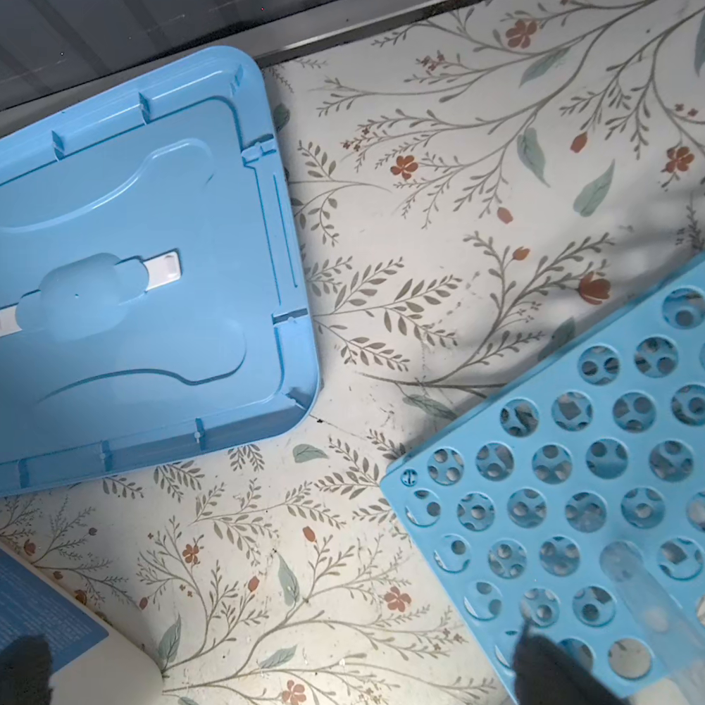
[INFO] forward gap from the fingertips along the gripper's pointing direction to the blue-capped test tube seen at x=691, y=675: 2.4cm.
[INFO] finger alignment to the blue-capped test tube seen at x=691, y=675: 11.9cm right / 4.2cm down.
